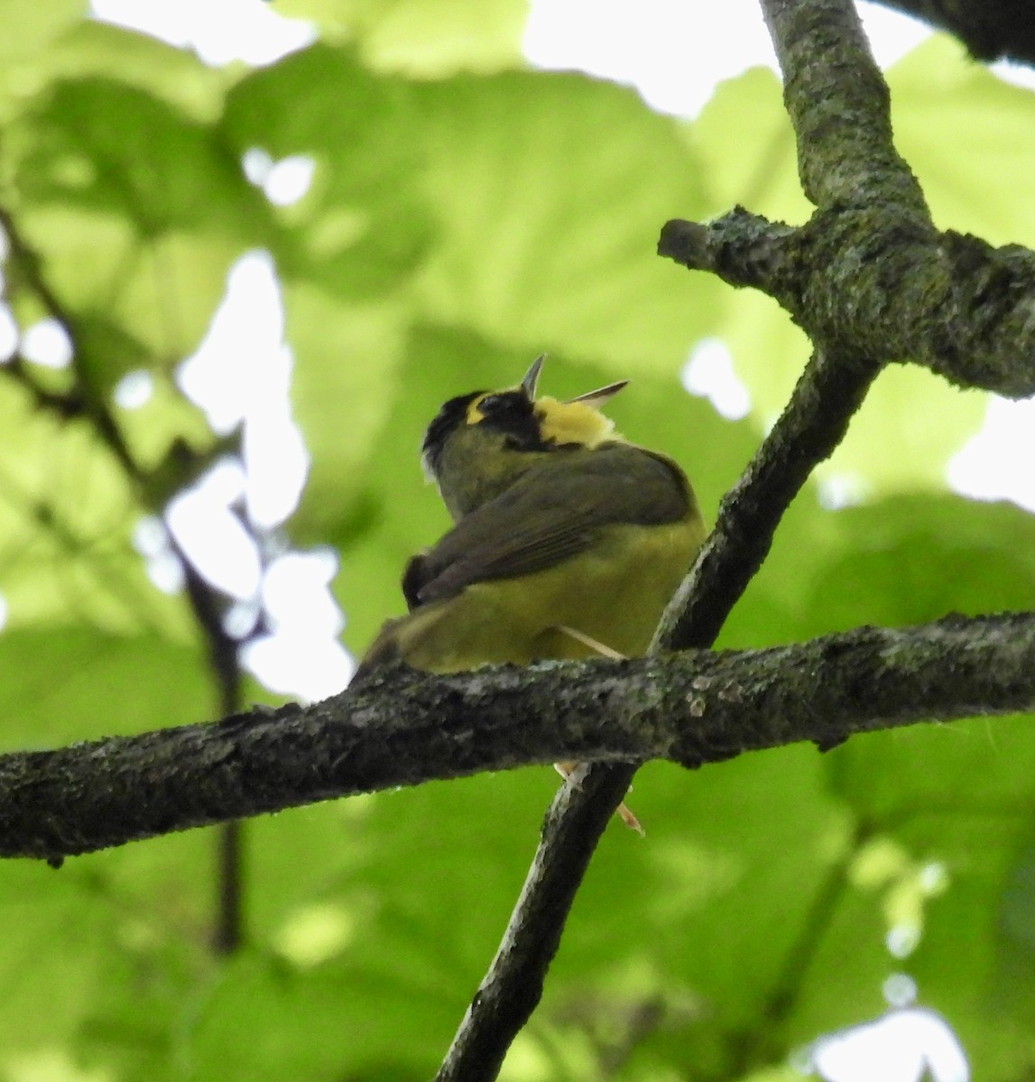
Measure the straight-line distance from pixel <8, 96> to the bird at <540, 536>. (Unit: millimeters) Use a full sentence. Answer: A string stretched from pixel <8, 96> to the bird at <540, 536> would measure 137 millimetres.
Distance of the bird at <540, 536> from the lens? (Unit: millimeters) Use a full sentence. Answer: The z-distance from the camera to the bird at <540, 536> is 458 millimetres.
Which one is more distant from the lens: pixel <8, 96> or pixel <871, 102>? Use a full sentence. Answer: Between pixel <8, 96> and pixel <871, 102>, the one lying at greater depth is pixel <8, 96>.
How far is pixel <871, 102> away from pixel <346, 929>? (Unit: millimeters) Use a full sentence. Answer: The actual distance between pixel <871, 102> and pixel <346, 929> is close to 143 millimetres.
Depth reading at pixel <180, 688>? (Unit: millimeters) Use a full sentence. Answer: The estimated depth of pixel <180, 688> from the camera is 372 millimetres.
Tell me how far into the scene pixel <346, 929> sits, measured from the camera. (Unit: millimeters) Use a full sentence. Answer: The camera sees pixel <346, 929> at a depth of 327 millimetres.
